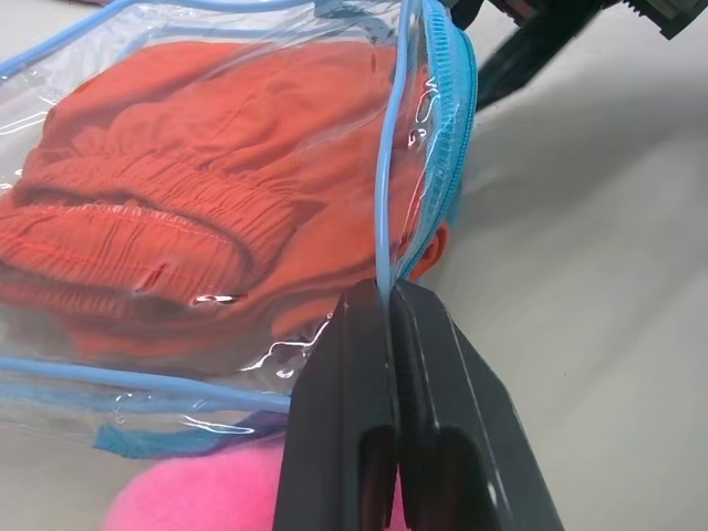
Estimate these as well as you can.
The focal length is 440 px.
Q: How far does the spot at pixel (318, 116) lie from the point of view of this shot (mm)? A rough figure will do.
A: 144 millimeters
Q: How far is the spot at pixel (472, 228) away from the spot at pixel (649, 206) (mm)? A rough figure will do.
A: 81 millimeters
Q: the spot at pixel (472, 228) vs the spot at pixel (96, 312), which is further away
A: the spot at pixel (472, 228)
